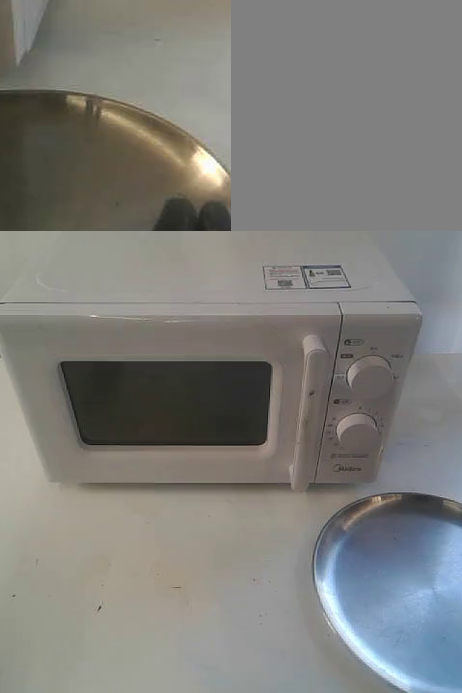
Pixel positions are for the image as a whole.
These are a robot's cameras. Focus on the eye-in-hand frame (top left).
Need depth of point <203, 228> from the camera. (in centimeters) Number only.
10
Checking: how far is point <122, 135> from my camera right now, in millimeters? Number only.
361
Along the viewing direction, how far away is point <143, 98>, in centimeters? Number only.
42
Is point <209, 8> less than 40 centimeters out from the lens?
no
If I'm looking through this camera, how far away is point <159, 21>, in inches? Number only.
20
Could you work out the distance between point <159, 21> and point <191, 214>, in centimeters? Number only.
42
